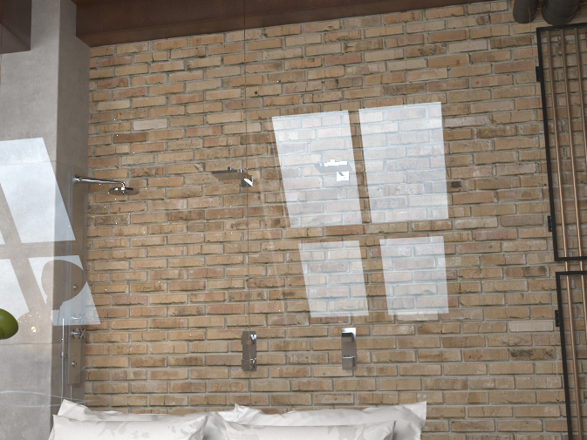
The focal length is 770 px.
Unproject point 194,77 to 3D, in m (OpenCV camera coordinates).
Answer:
(-0.51, -0.74, 4.02)

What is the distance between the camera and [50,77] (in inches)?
166

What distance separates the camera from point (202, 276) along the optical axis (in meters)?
3.85

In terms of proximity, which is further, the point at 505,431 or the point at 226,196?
the point at 226,196

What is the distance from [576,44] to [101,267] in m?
3.02

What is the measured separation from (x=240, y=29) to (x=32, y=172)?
1.35 meters

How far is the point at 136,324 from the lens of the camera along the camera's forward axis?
3886mm

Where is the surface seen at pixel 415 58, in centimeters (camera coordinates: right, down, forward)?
(60, -79, 378)

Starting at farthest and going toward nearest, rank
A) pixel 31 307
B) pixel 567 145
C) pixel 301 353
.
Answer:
pixel 567 145
pixel 31 307
pixel 301 353

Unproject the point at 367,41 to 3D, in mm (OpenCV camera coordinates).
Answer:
(368, -889, 3851)

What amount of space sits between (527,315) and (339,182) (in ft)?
3.51

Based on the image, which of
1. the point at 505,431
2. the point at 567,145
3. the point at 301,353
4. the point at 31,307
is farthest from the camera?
the point at 567,145

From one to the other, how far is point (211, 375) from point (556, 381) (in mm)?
1597

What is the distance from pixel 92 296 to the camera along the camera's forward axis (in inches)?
156

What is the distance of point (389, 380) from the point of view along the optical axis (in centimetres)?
358

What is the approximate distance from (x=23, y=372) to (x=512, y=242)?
2.53 meters

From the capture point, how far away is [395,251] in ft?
12.0

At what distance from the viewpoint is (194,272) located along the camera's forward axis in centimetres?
386

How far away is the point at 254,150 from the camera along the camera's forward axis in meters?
3.89

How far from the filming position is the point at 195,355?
3797mm

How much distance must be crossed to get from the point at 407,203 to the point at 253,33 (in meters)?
1.20

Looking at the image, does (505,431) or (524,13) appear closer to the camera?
(505,431)

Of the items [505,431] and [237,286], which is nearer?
[505,431]
